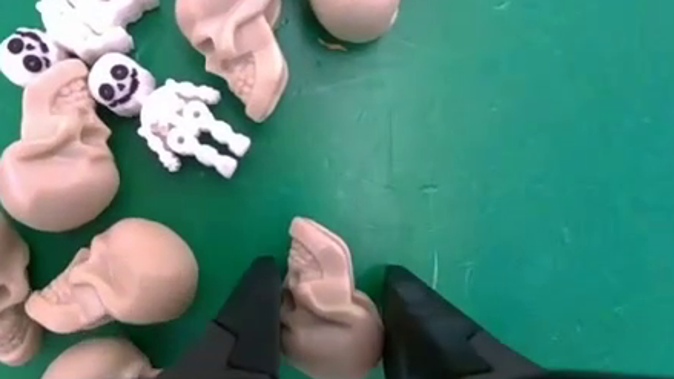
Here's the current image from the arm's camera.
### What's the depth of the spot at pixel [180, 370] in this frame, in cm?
6.1 cm.

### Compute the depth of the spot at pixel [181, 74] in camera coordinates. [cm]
9.6 cm.

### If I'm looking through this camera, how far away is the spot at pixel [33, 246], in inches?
3.7 in.

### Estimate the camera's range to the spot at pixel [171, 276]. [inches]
3.4 in.

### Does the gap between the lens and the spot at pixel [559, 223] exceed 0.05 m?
Yep.

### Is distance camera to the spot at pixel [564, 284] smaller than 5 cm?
Nope.

